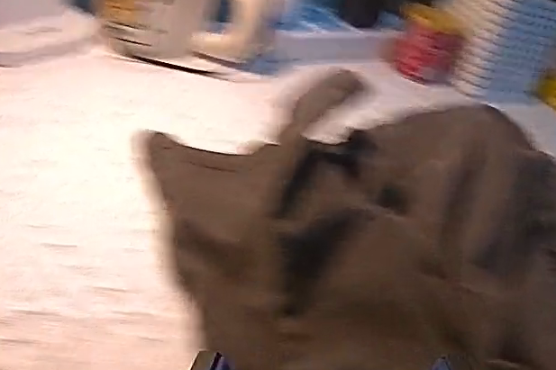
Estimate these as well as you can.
To move the white rack at <507, 30> farther from the frame's centre, would a right or left pan of the camera help?
left
Laying a cloth over one half of the frame, left or right, which half leaves the part of the white rack at <507, 30> covered?
right
